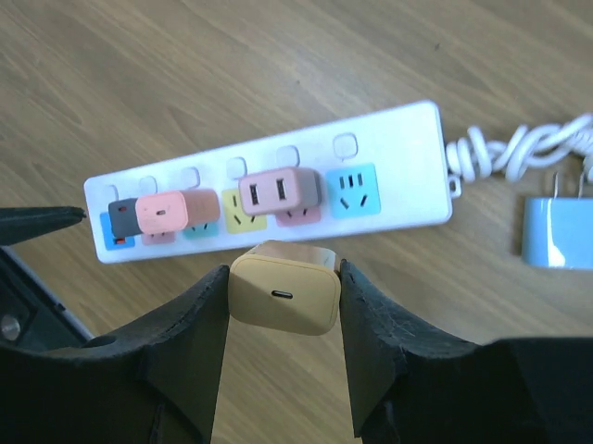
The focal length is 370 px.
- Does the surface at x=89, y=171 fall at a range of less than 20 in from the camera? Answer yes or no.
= yes
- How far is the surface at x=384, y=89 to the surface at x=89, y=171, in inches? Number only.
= 11.4
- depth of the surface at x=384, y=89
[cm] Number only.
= 26.2
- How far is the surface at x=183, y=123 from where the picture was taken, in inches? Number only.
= 12.6
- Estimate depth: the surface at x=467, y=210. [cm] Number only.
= 25.3
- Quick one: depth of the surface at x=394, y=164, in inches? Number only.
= 9.3
